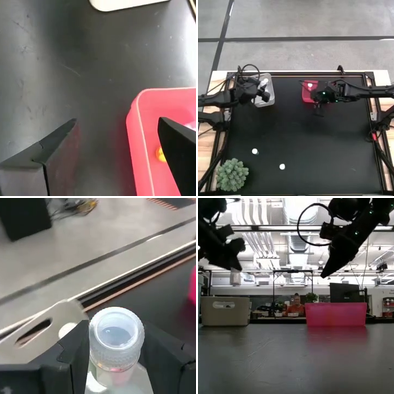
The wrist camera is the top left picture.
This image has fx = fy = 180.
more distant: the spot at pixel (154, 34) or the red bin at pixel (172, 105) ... The spot at pixel (154, 34)
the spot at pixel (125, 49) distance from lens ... 28.8 cm
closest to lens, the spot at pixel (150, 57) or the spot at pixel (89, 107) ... The spot at pixel (89, 107)
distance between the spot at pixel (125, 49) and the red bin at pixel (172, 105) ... 11.8 cm
